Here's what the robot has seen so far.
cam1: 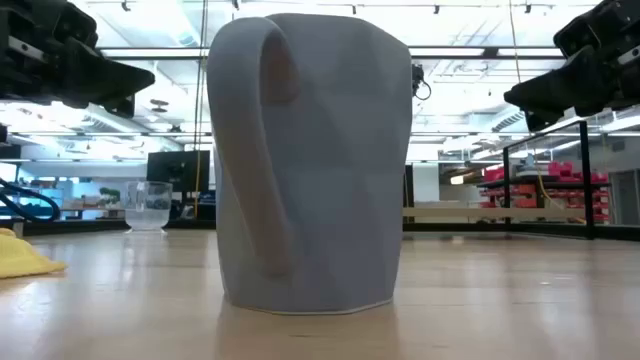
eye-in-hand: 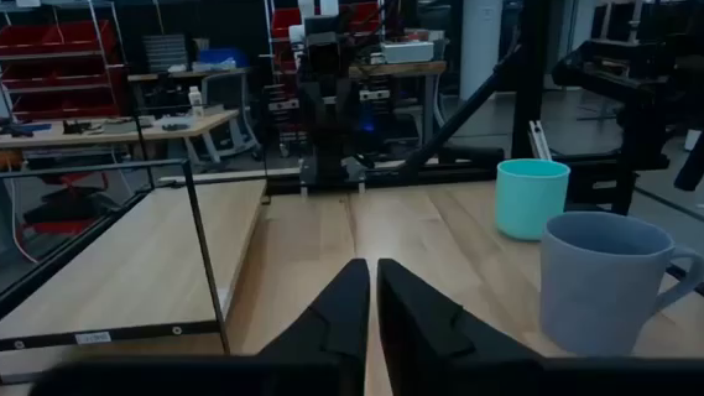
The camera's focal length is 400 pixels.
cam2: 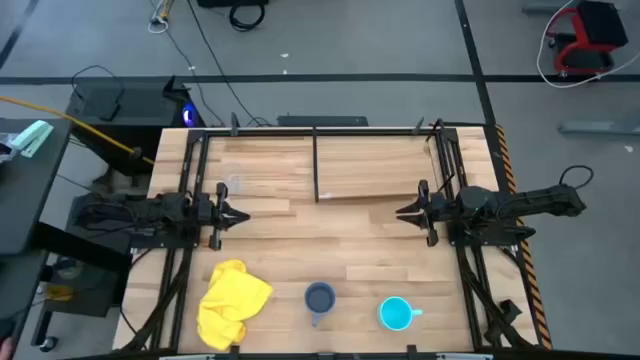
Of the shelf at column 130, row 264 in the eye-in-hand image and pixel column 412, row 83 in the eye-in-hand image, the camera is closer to the shelf at column 130, row 264 in the eye-in-hand image.
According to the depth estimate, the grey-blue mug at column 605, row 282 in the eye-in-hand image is 30 cm from the camera.
